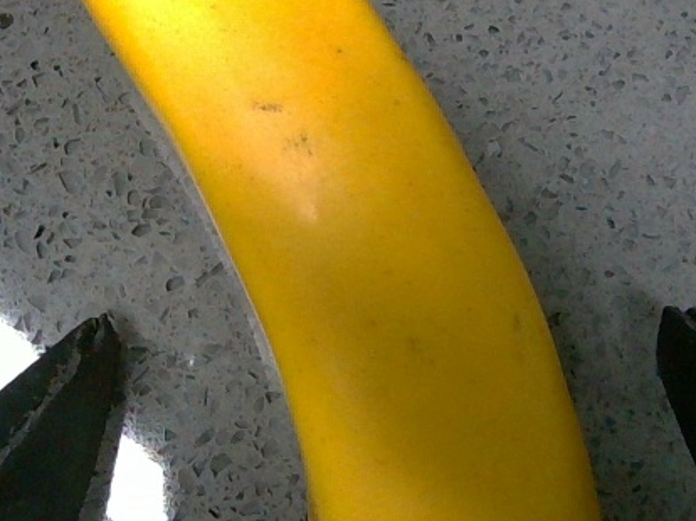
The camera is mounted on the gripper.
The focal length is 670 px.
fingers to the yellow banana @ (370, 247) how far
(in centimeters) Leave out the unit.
2.6
